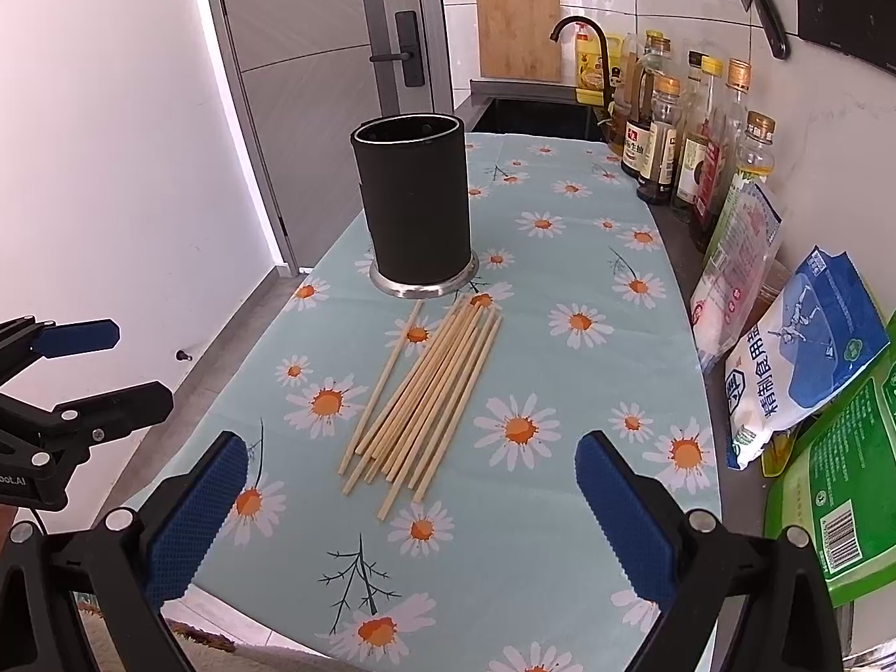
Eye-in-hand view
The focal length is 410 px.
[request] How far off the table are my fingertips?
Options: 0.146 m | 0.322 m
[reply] 0.146 m
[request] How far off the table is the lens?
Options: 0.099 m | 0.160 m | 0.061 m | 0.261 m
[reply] 0.261 m
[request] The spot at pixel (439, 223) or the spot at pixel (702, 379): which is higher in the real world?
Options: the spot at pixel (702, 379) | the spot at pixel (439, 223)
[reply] the spot at pixel (439, 223)
